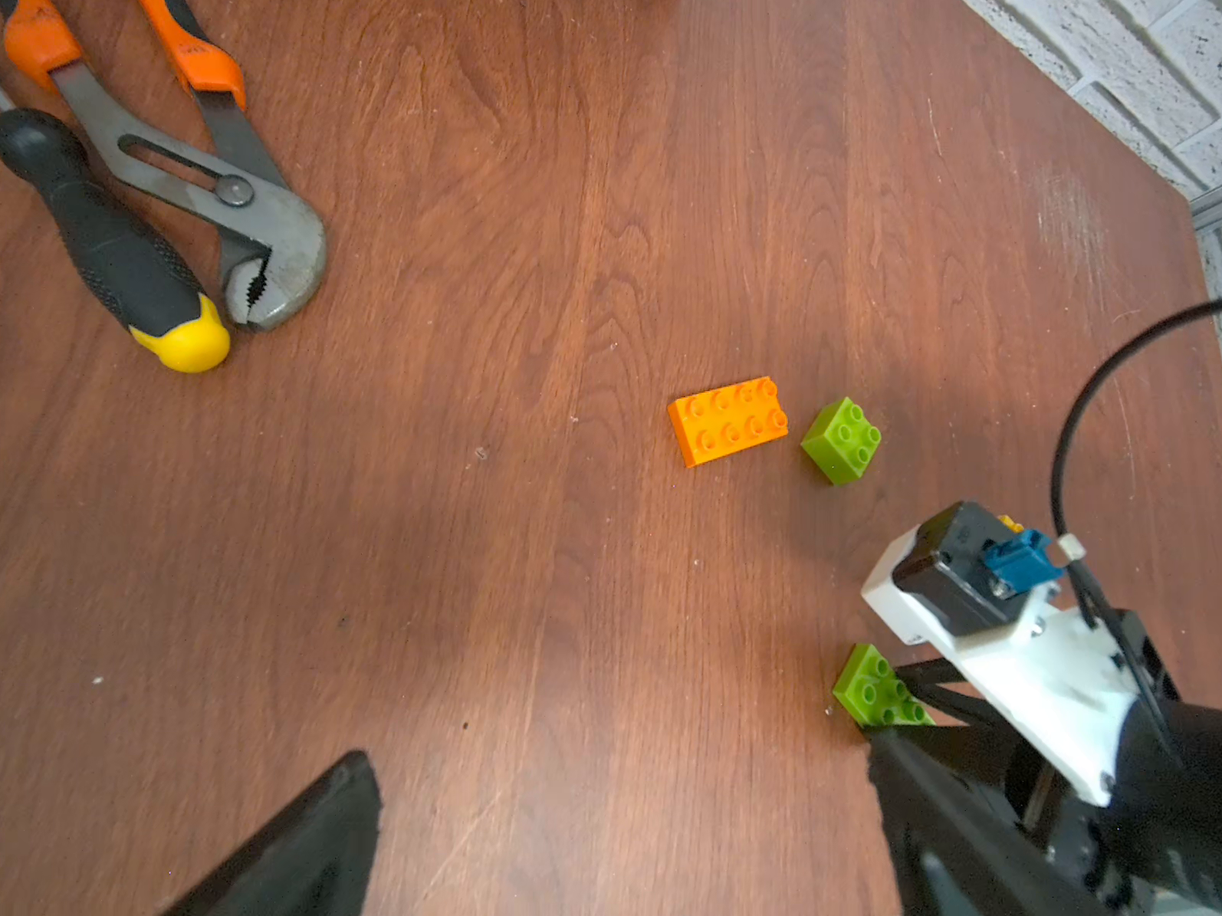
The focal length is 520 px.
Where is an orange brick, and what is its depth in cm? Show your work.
Pixel: (727, 419)
Edge pixels: (718, 389), (739, 451)
Apparent span = sqrt((739 - 718)^2 + (451 - 389)^2) = 65 px
True span ≈ 3.2 cm
Distance = focal length * true span / apparent span = 520 * 3.2 / 65 = 25.6 cm
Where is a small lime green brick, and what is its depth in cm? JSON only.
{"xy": [839, 441], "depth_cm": 28.5}
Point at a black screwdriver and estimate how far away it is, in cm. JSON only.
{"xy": [134, 272], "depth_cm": 16.3}
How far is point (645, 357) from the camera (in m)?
0.265
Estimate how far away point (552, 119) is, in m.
0.271
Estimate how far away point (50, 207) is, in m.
0.163
